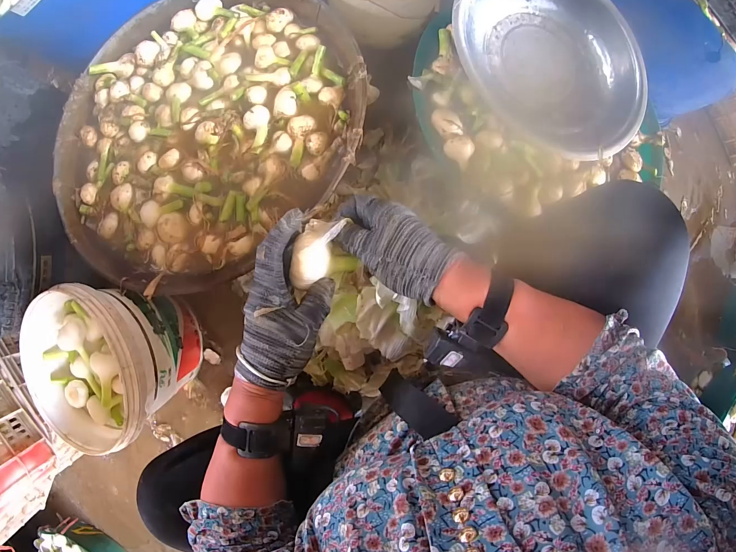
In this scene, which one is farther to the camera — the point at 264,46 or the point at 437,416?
the point at 264,46

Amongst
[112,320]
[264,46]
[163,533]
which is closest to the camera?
[163,533]

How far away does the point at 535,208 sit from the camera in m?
0.51

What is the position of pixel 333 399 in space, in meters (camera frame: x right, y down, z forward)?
(-0.061, 0.231, 0.608)

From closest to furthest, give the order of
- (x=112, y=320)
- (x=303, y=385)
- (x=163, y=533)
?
1. (x=163, y=533)
2. (x=112, y=320)
3. (x=303, y=385)

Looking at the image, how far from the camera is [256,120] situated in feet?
1.63

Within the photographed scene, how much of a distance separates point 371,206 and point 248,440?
245 mm

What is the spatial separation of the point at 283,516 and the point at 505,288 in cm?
30.1

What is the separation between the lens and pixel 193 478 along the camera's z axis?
1.001 ft

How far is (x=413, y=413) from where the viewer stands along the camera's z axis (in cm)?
29.1

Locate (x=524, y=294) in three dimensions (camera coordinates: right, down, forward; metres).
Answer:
(0.133, 0.015, 0.268)

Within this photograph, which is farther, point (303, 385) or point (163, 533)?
point (303, 385)

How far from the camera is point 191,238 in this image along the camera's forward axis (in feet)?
1.68

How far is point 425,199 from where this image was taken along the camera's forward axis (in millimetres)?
625

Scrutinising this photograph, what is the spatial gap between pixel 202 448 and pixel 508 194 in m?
0.57

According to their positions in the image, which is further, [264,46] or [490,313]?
[264,46]

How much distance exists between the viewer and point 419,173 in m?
0.63

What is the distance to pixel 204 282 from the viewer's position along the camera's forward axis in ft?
1.65

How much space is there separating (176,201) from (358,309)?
13.73 inches

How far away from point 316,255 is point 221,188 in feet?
1.01

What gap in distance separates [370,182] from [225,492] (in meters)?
0.55

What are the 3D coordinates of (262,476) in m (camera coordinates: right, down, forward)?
(-0.094, 0.187, 0.266)

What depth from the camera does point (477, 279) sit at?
27.6 cm
